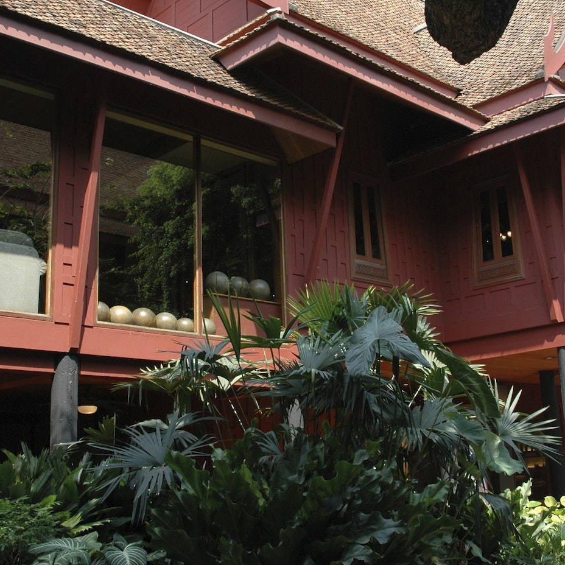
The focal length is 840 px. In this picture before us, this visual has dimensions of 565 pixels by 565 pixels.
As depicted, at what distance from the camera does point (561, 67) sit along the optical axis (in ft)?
40.4

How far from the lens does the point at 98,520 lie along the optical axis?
6.22 meters

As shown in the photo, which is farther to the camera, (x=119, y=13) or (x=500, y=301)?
(x=500, y=301)

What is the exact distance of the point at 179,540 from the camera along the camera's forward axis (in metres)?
5.36

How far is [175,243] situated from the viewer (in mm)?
10243

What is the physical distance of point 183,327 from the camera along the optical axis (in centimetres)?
986

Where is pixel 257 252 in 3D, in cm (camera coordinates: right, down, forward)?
(-33, -40, 1112)

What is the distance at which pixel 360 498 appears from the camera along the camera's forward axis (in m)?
5.53

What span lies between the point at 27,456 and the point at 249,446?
1885 mm

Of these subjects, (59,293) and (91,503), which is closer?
(91,503)

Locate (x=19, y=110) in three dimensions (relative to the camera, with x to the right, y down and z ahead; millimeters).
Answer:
(-2888, -1886, 9180)

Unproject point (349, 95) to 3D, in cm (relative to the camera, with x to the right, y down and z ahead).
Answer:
(91, -255, 1136)

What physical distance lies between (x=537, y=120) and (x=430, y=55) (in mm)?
4082

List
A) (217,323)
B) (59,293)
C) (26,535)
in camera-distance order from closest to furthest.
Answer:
(26,535), (59,293), (217,323)

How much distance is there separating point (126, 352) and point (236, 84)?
3.55 meters

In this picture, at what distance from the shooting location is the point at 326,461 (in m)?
5.87

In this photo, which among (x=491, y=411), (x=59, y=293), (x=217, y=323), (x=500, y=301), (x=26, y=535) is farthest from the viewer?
(x=500, y=301)

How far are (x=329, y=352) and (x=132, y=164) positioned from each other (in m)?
4.61

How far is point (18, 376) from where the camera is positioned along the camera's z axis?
8.91 m

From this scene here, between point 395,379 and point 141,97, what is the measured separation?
5151mm

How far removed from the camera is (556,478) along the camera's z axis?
43.5 ft

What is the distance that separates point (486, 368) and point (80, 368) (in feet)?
25.6

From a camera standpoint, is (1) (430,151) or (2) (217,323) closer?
(2) (217,323)
